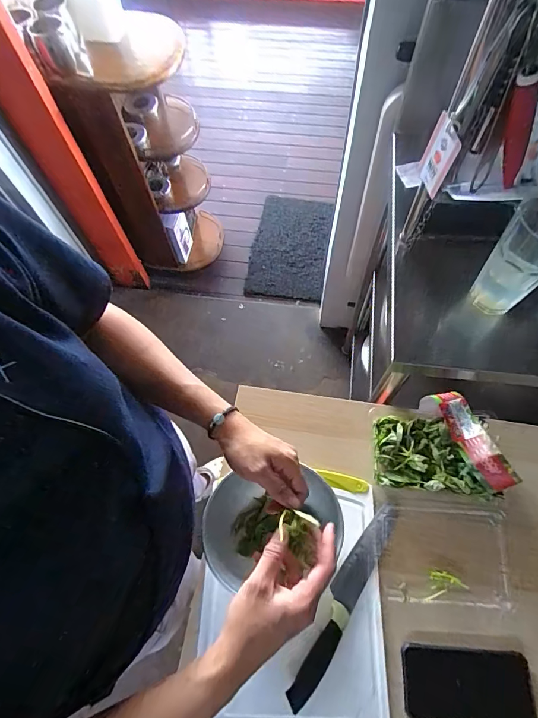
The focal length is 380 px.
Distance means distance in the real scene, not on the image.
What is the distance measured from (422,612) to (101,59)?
157.5 centimetres

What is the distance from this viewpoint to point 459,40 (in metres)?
0.557

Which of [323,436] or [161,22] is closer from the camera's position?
[323,436]

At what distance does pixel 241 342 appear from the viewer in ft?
5.236

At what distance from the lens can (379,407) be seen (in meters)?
0.650

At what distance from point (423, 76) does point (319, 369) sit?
3.315ft

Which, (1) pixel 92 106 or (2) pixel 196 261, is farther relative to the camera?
(2) pixel 196 261

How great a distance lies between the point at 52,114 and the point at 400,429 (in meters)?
1.230

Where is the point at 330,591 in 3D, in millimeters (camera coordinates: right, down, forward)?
(86, 324, 526)

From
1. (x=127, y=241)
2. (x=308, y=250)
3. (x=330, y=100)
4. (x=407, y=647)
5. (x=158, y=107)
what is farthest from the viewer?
(x=330, y=100)

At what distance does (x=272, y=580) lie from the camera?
34.8 cm

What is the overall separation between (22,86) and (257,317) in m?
0.996

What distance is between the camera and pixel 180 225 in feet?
5.339

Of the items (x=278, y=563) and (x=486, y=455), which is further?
(x=486, y=455)

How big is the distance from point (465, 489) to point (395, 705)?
29.8 centimetres

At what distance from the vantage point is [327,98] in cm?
239.9

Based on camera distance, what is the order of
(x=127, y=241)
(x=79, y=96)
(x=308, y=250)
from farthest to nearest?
1. (x=308, y=250)
2. (x=127, y=241)
3. (x=79, y=96)

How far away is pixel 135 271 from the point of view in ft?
5.524

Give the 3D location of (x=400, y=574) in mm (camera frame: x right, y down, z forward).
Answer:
(193, 316, 550)

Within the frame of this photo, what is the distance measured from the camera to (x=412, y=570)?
55.3 centimetres

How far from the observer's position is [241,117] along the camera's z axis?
2445 millimetres

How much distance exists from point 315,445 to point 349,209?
77.2 centimetres

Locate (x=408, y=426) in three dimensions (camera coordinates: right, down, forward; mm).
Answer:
(235, 113, 635)
